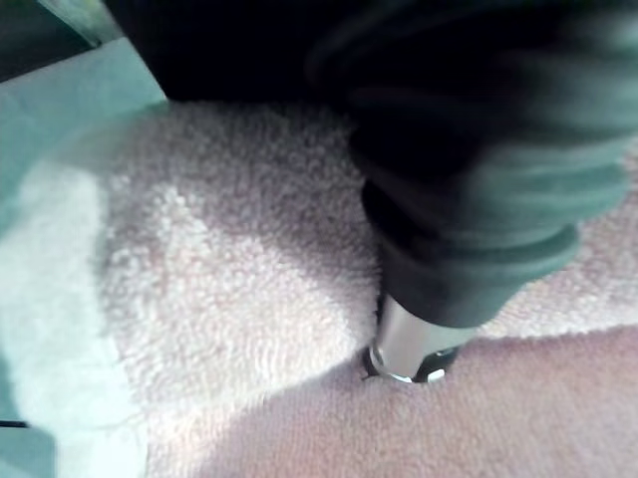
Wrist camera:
- Depth reading at the point at 513,254? Tell me briefly.
- 2.9 in, roughly.
- The point at 564,138 is how far from the point at 565,191? Tell me briefly.
- Close to 0.5 in.
- does the point at 564,138 sit further than 1.7 in away from the lens
(Y/N)
- Y.
- does the camera sit more than 1 in from the point at 384,37
(Y/N)
- Y.
- For the point at 565,191 and the point at 357,187, whose distance to the camera is larger? Answer in a sentence.
- It's the point at 357,187.
- Determine whether the point at 472,154 is positioned at a distance of less than 4.4 in from the camera. (Y/N)
- Y.
- What's the depth to the point at 446,247? Answer in a sentence.
- Its depth is about 3.0 in.
- Using depth, how far is the point at 357,187 from the point at 446,247? Tell me briefly.
- 1.5 in
